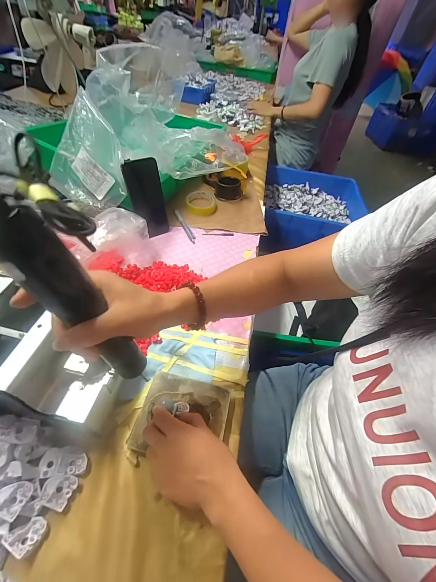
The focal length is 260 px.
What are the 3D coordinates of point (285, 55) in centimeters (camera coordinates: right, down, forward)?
(42.7, -148.6, 163.0)

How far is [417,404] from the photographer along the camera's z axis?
0.569 feet

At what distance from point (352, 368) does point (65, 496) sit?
34.6cm

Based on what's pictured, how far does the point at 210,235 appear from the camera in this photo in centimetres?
64.8

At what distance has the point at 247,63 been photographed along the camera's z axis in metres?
2.13

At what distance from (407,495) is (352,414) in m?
0.06

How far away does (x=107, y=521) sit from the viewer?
0.970 ft

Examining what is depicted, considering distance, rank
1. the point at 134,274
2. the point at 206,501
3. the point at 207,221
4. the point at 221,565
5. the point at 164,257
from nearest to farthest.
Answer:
the point at 206,501 → the point at 221,565 → the point at 134,274 → the point at 164,257 → the point at 207,221

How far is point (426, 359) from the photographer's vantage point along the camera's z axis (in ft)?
0.57

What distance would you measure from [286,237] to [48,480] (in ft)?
3.40

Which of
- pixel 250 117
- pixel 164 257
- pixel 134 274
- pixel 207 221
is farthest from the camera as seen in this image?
pixel 250 117

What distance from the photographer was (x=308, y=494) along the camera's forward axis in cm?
33.1

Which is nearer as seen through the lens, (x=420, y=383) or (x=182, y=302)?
(x=420, y=383)

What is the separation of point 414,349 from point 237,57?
104.17 inches

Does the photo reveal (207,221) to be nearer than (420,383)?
No

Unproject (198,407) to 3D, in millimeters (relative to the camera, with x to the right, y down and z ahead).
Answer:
(-27, 159, 353)

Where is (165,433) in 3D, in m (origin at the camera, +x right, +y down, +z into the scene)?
(-0.058, 0.158, 0.286)

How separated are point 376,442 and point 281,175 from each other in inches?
54.55

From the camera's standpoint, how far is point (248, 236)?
0.66m

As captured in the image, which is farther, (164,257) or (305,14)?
(305,14)

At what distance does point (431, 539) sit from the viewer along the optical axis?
15.1cm

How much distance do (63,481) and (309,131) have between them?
1756mm

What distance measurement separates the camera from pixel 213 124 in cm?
100.3
